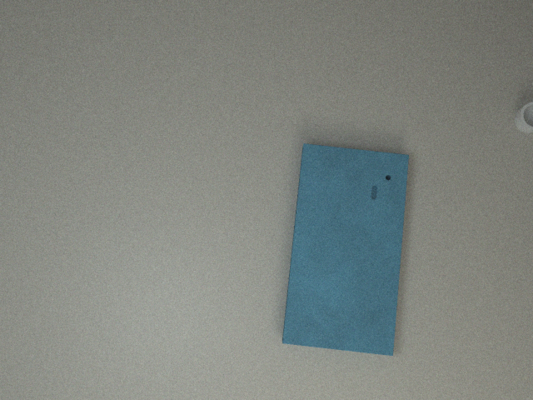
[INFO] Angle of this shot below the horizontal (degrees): 82°
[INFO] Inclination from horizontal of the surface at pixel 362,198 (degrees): 0°
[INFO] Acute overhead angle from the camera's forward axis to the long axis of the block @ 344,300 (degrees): 5°
